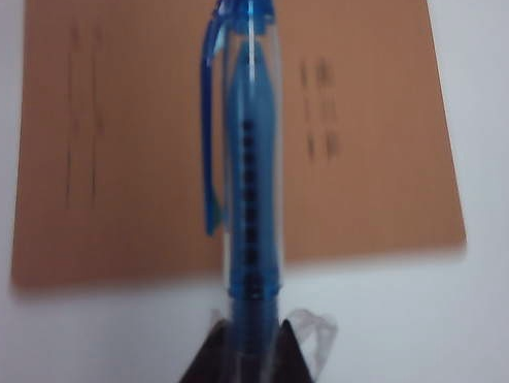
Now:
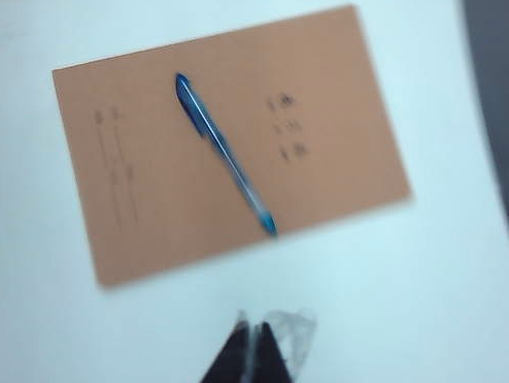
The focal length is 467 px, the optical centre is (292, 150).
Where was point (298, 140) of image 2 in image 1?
[330, 133]
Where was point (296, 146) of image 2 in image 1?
[327, 140]
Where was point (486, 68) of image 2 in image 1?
hidden
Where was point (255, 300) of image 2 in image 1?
hidden
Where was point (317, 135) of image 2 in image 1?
[357, 133]
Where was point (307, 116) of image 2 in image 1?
[348, 105]
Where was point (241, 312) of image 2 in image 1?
hidden
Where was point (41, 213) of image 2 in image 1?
out of view
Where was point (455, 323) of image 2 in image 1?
out of view
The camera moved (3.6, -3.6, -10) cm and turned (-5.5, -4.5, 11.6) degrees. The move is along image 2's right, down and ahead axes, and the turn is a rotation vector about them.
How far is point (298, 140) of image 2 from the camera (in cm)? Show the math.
Same point in image 1: (330, 133)
Lens distortion: small
Without the rotation = (330, 133) rotated by (5.5, 4.5, -11.6) degrees = (359, 77)
Disparity in y = 77 - 140 = -63 px
Pixels from centre = 77 - 150 = -73 px
Depth = (focal length · move down - pixels from centre · move ahead) / disparity = (467 · (-3.6) - (-73) · (-10)) / (-63) = (-1681.2 - 730) / (-63) = -2411.2 / (-63) = 38.3 cm
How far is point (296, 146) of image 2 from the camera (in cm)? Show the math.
Same point in image 1: (327, 140)
Lens distortion: small
Without the rotation = (327, 140) rotated by (5.5, 4.5, -11.6) degrees = (357, 84)
Disparity in y = 84 - 146 = -62 px
Pixels from centre = 84 - 150 = -66 px
Depth = (focal length · move down - pixels from centre · move ahead) / disparity = (467 · (-3.6) - (-66) · (-10)) / (-62) = (-1681.2 - 660) / (-62) = -2341.2 / (-62) = 37.8 cm
